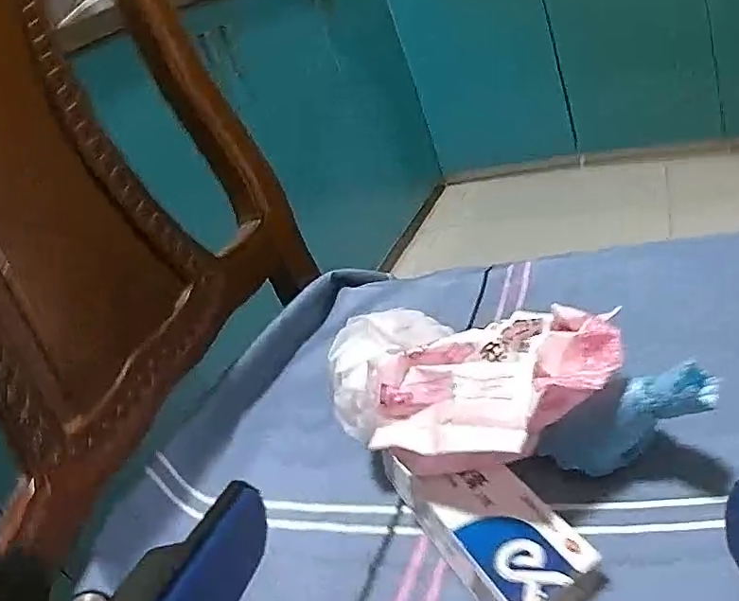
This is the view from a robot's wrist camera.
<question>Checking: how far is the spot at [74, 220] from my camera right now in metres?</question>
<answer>0.339</answer>
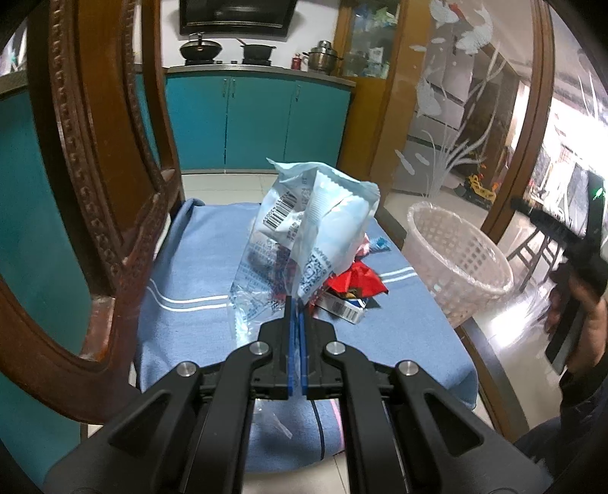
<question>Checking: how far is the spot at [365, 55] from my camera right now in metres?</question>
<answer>1.222</answer>
